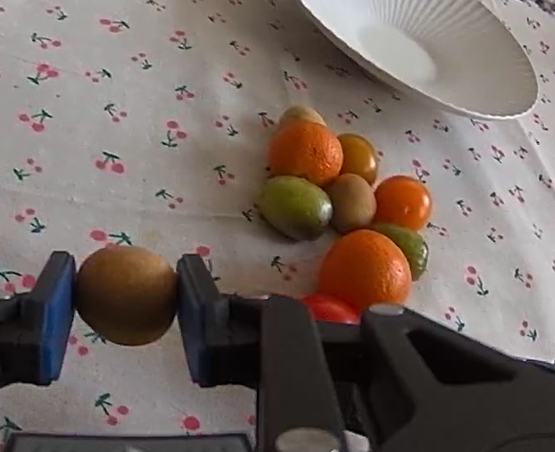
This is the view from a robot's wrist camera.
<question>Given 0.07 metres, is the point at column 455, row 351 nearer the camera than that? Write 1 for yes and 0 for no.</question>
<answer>0</answer>
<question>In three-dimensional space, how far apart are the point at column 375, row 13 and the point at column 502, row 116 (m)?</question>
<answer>0.15 metres</answer>
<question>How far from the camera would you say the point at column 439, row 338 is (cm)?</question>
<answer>10 centimetres</answer>
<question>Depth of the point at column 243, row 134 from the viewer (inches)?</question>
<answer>13 inches</answer>
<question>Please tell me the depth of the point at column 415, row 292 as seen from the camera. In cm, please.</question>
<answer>31 centimetres</answer>
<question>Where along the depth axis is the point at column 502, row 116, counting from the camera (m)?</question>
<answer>0.38 metres</answer>
